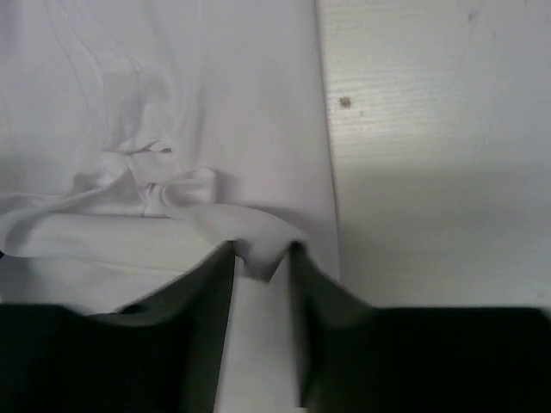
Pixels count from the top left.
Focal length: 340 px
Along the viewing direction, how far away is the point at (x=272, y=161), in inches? 7.9
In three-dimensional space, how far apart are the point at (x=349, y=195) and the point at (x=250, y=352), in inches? 4.7
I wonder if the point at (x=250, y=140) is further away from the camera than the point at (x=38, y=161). nope
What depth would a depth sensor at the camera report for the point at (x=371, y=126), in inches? 7.3
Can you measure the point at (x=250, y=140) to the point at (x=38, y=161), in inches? 6.5
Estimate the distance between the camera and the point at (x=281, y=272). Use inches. 8.1
